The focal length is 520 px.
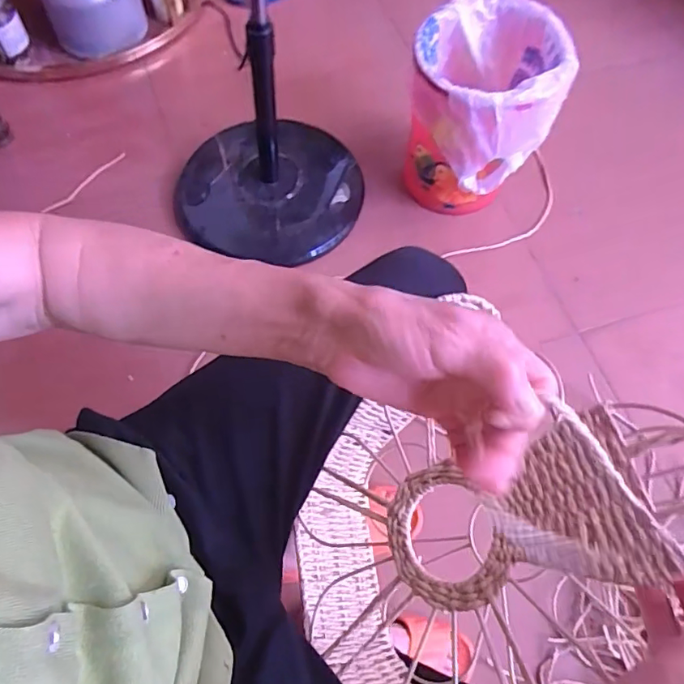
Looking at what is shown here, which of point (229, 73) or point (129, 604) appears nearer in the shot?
point (129, 604)

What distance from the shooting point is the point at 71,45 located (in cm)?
116.9

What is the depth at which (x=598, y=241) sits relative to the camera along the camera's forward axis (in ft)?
3.502

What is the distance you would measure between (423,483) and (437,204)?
0.761 meters

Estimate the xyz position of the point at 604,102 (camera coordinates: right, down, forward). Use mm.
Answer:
(526, -475, 1200)

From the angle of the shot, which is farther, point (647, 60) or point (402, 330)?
point (647, 60)

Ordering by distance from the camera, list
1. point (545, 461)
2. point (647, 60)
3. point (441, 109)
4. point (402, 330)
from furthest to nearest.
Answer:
point (647, 60) → point (441, 109) → point (545, 461) → point (402, 330)

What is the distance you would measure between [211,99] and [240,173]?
0.223 meters

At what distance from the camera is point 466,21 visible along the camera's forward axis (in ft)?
3.186

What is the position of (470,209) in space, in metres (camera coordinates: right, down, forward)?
(0.239, -0.246, 1.077)

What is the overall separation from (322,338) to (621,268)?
0.916 metres

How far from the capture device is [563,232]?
1.070 metres

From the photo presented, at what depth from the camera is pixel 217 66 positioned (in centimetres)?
118.4

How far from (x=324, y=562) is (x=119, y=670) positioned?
262 millimetres

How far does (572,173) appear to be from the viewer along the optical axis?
1.126 metres

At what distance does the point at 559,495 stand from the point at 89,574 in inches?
12.13

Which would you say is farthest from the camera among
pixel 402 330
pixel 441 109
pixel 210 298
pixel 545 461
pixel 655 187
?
pixel 655 187

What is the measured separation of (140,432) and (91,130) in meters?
0.986

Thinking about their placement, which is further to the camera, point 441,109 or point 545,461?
point 441,109

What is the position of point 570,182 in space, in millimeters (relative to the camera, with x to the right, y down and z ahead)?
(437, -298, 1116)

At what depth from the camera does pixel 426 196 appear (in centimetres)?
106.9

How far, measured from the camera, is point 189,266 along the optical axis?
1.041ft

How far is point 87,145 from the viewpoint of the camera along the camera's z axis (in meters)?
1.132
